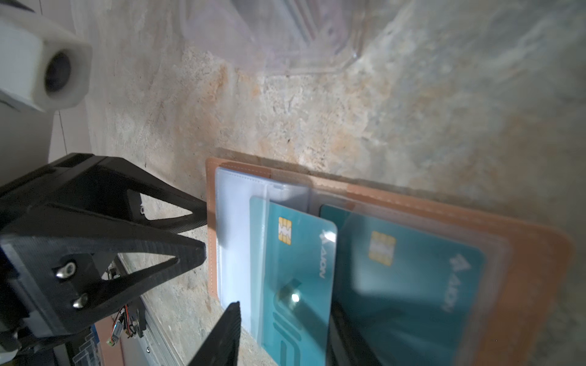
What's the range from the camera to the teal credit card at (298, 269) in meters? about 0.097 m
Estimate the camera's range to point (302, 66). [meters] about 0.094 m
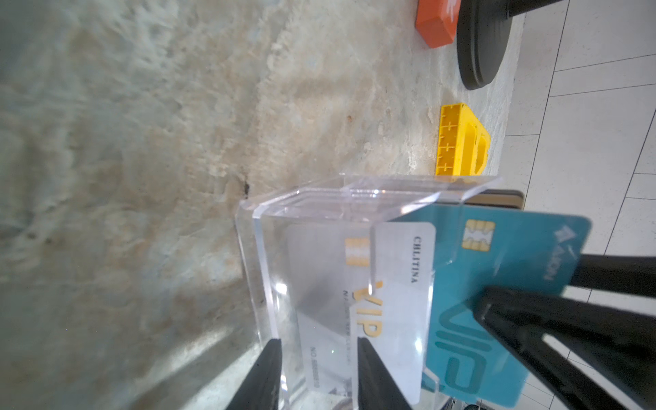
What's the range from the camera to the teal card marked VIP at (496, 269) in meters? about 0.096 m
Estimate the camera's range to point (284, 243). [meters] about 0.099 m
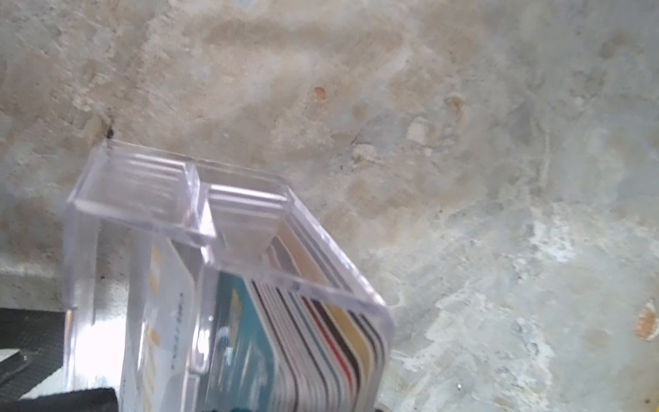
What's the range from the camera to point (591, 38) in meters? about 0.123 m
Estimate the camera's range to point (382, 253). [meters] about 0.139 m
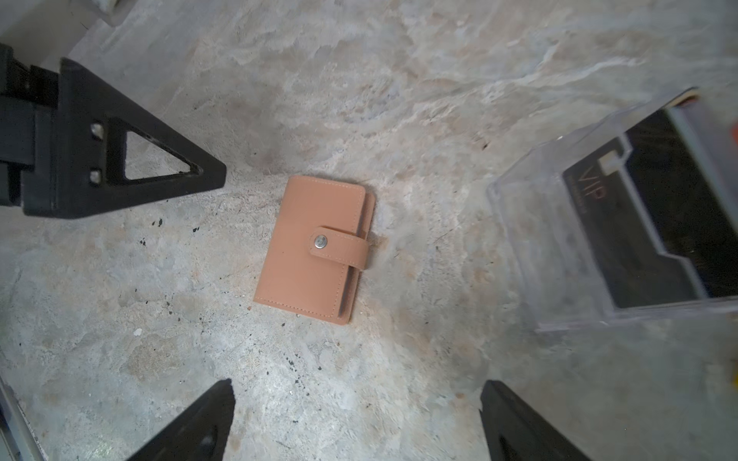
What's the range from the camera to point (266, 410) in meters? about 0.203 m
Estimate the camera's range to point (382, 440). [meters] about 0.181 m
